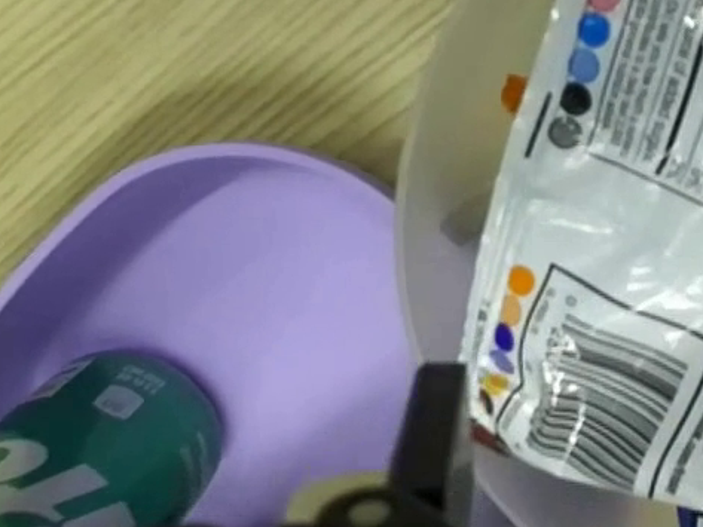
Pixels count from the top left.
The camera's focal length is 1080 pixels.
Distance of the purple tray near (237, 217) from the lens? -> About 0.327 metres
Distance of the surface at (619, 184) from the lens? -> About 0.181 metres
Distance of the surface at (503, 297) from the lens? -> About 0.194 metres
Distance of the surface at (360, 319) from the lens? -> About 0.331 metres
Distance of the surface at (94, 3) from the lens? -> About 0.317 metres
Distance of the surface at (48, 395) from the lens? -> About 0.322 metres
